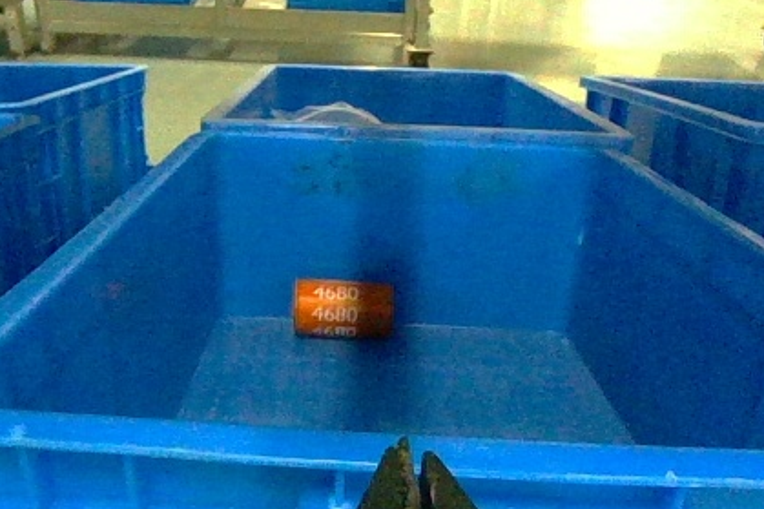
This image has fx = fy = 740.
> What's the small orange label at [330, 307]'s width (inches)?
Close to 1.8 inches.
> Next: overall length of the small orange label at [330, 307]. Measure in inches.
Roughly 3.0 inches at its longest.
